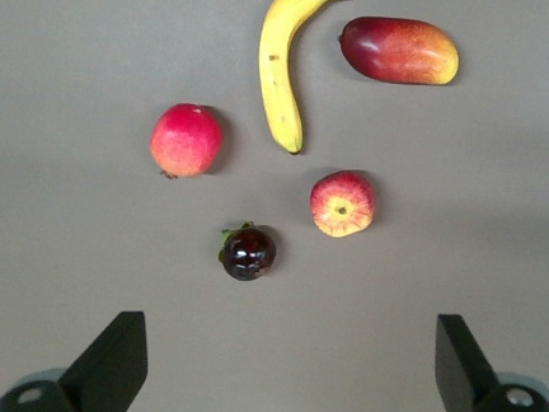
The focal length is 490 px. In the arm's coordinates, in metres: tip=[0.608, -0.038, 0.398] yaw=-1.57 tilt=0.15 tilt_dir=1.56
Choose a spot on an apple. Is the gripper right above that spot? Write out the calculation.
Apple: at (343, 205)
Where the gripper would land: (362, 183)
Gap right in the picture ≈ -0.019 m
Gap up in the picture ≈ -0.020 m
Picture right, in the arm's axes = (cos(yaw), sin(yaw)) = (cos(-1.57), sin(-1.57)) = (0.001, -1.000)
Picture up, in the arm's axes = (-sin(yaw), cos(yaw)) = (1.000, 0.001)
Move = gap right × picture right + gap up × picture up = -0.019 × (0.001, -1.000) + (-0.020) × (1.000, 0.001) = (-0.020, 0.019) m
Goal = tip + move = (0.608, -0.038) + (-0.020, 0.019) = (0.588, -0.019) m
Distance to move = √((-0.020)² + 0.019²) = 0.028 m
Lined up (within 0.02 m)? 0.028 ≥ 0.02, so no
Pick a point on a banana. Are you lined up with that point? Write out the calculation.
Banana: at (282, 65)
Where the gripper would land: (362, 183)
Gap right in the picture ≈ -0.083 m
Gap up in the picture ≈ 0.124 m
Picture right, in the arm's axes = (cos(yaw), sin(yaw)) = (cos(-1.57), sin(-1.57)) = (0.001, -1.000)
Picture up, in the arm's axes = (-sin(yaw), cos(yaw)) = (1.000, 0.001)
Move = gap right × picture right + gap up × picture up = -0.083 × (0.001, -1.000) + 0.124 × (1.000, 0.001) = (0.124, 0.083) m
Goal = tip + move = (0.608, -0.038) + (0.124, 0.083) = (0.732, 0.045) m
Distance to move = √(0.124² + 0.083²) = 0.149 m
Lined up (within 0.02 m)? 0.149 ≥ 0.02, so no
